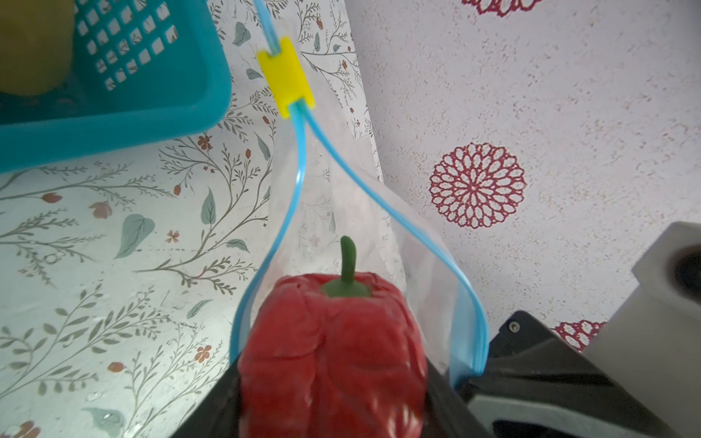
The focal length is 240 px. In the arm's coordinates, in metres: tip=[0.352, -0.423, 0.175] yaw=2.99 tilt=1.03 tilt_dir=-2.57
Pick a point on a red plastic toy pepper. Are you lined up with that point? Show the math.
Red plastic toy pepper: at (333, 352)
Where the gripper would land if it went straight down: (161, 303)
Gap right in the image ~ -0.021 m (as if seen from straight overhead; perspective puts the point's pixel right of the landing spot)
Gap up in the image ~ 0.012 m (as if seen from straight overhead; perspective puts the point's pixel below the landing spot)
Image right, in the arm's axes = (cos(yaw), sin(yaw)) = (cos(2.99), sin(2.99)) = (-0.989, 0.151)
Image up, in the arm's axes = (-sin(yaw), cos(yaw)) = (-0.151, -0.989)
Move = gap right * image right + gap up * image up = -0.021 * (-0.989, 0.151) + 0.012 * (-0.151, -0.989) = (0.019, -0.015) m
Target = tip + move = (0.352, -0.423) + (0.019, -0.015) = (0.371, -0.438) m
Distance to move = sqrt(0.019**2 + (-0.015)**2) = 0.024 m
Lined up (within 0.02 m)? 0.024 >= 0.02, so no
